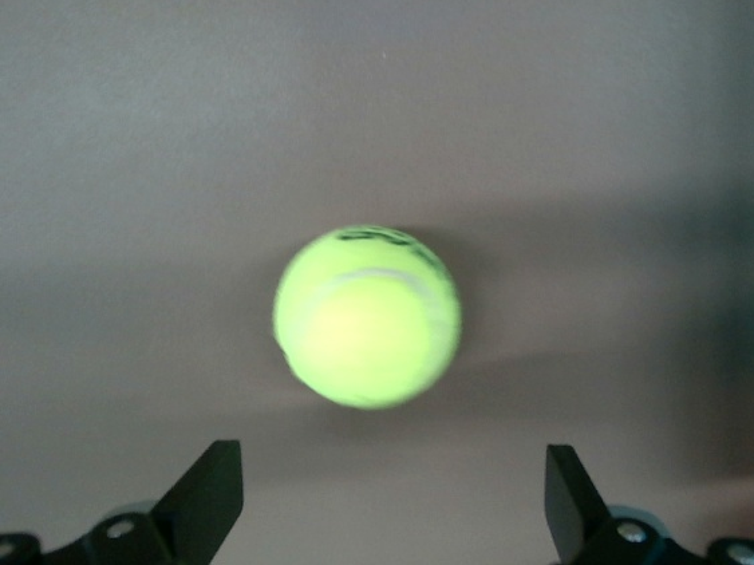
The gripper needs to line up with the ball; what side-to-side move does that take?
=> Left by 10 mm.
Tell me the along-axis distance from the gripper's tips to the ball.
=> 15 mm.
To center the gripper's aim on the ball, which vertical direction in the camera picture?
=> Up.
